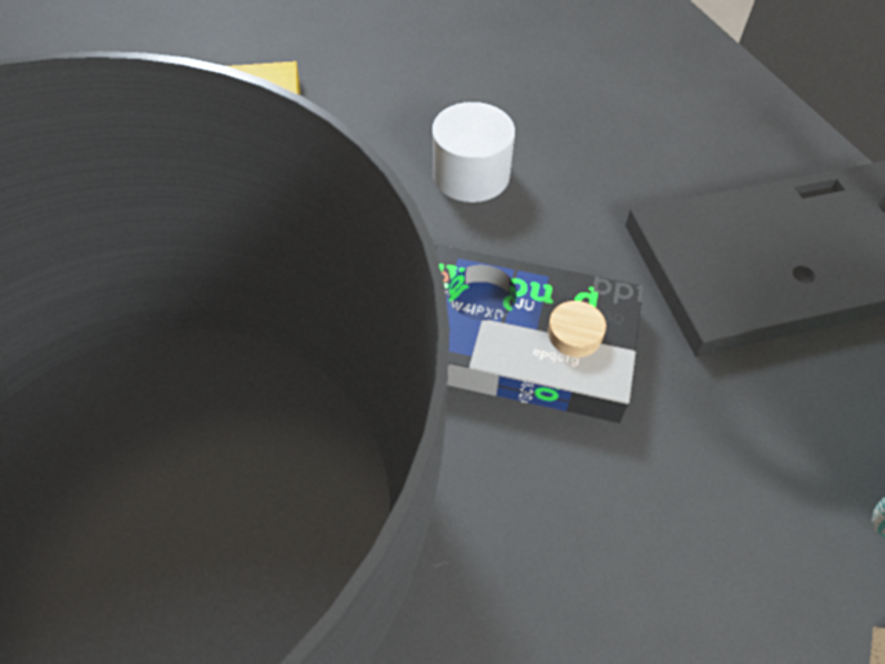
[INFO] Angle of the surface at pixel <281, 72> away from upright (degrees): 90
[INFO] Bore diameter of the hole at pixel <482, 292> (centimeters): 3
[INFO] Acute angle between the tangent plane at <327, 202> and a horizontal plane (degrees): 87
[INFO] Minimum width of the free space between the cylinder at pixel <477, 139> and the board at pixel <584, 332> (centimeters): 5
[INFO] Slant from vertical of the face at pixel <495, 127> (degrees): 90
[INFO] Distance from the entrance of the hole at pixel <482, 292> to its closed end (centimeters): 1
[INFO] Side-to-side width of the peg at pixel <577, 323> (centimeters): 2
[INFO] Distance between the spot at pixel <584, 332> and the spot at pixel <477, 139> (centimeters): 12
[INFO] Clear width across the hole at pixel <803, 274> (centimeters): 1
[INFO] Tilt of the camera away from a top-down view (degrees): 35
